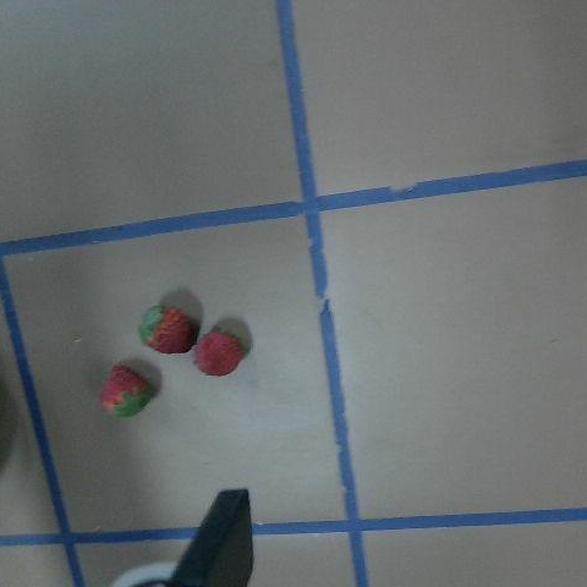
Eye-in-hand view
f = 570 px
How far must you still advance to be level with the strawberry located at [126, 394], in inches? Roughly 9 in.
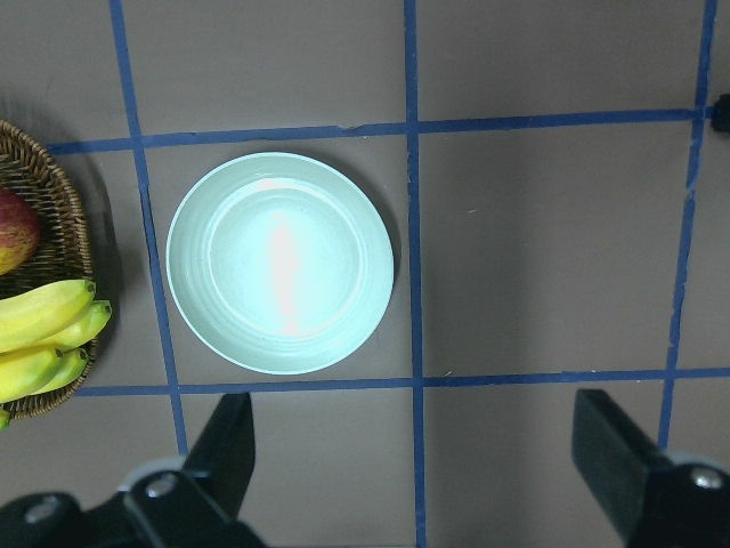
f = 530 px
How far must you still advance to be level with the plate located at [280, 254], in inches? Roughly 13 in.
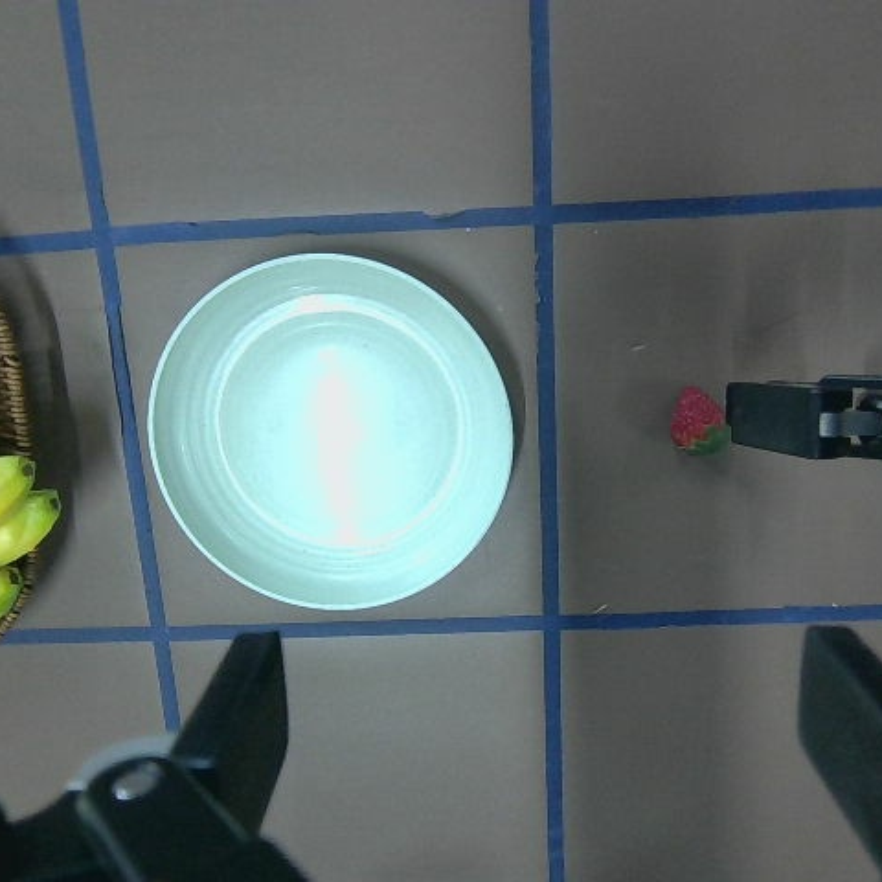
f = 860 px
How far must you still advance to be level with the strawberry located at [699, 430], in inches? Roughly 12 in.
